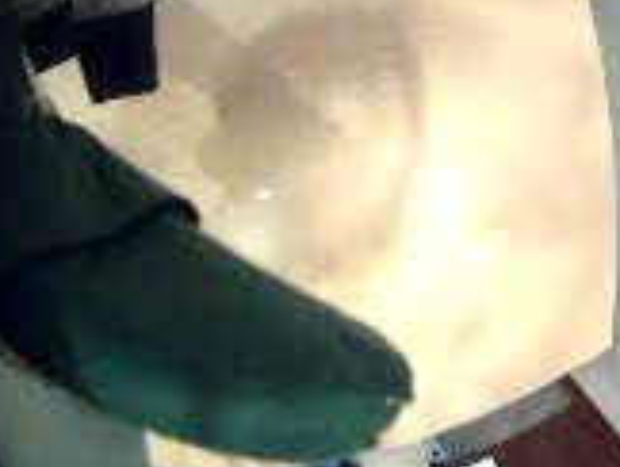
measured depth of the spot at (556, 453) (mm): 851
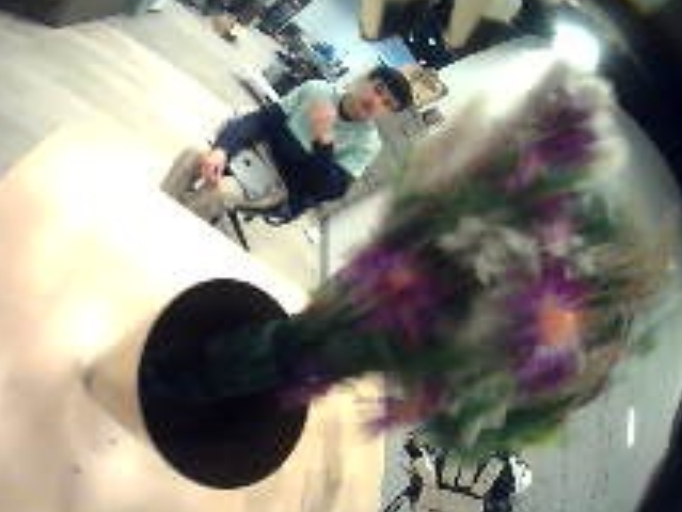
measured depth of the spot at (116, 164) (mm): 284
